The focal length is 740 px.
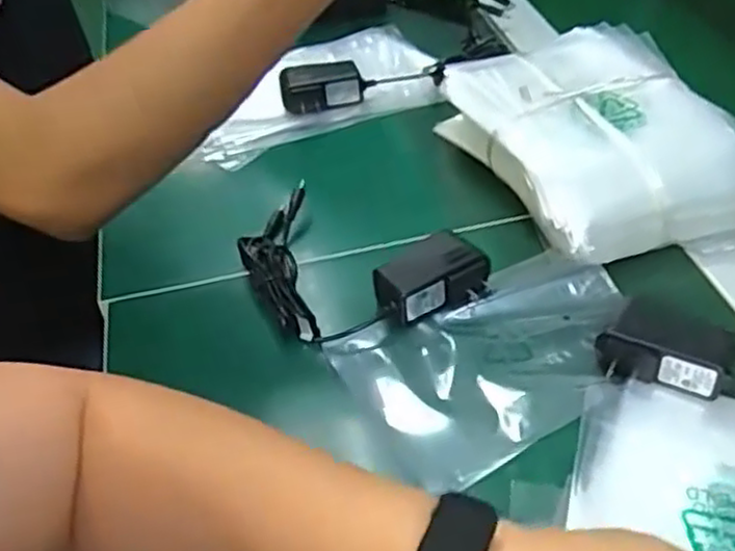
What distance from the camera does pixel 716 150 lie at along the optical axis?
518mm

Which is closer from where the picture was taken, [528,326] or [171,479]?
[171,479]

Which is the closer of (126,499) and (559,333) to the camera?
(126,499)

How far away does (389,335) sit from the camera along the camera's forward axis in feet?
1.590

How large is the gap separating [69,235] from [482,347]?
270 millimetres

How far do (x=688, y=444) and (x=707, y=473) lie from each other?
0.87 inches

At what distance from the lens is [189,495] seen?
0.309 metres

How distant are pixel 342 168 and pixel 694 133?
28.1 cm

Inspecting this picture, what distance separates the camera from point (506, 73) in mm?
604

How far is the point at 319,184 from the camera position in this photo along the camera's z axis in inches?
25.37

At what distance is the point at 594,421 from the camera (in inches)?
15.45

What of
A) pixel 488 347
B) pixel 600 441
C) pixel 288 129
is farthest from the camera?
pixel 288 129

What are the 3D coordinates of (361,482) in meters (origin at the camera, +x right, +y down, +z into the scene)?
(-0.002, 0.081, 0.287)

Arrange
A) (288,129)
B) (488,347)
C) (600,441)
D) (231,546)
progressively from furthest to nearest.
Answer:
(288,129)
(488,347)
(600,441)
(231,546)

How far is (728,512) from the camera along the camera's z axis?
1.135 feet

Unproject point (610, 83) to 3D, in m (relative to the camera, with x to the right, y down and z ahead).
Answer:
(0.177, -0.140, 0.542)

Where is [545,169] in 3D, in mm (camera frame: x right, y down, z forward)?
(126, -74, 524)

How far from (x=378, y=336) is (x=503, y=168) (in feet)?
0.532

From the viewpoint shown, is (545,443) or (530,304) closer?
(545,443)

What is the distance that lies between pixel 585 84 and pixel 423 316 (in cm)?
22.1

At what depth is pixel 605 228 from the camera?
502 millimetres

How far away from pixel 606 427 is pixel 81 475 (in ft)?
0.851

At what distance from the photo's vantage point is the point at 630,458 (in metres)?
0.374
